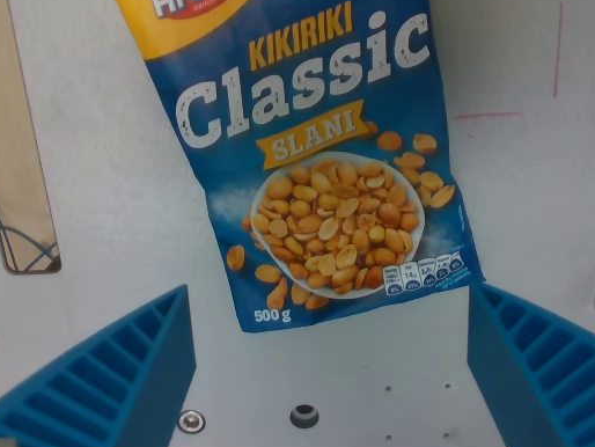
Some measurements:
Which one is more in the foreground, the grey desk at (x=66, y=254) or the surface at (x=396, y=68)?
The surface at (x=396, y=68)
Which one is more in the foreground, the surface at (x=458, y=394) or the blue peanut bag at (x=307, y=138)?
The blue peanut bag at (x=307, y=138)
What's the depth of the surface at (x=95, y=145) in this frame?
30.4 centimeters
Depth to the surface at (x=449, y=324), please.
33.6 centimeters
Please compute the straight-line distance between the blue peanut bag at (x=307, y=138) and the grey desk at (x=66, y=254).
12.6 centimeters
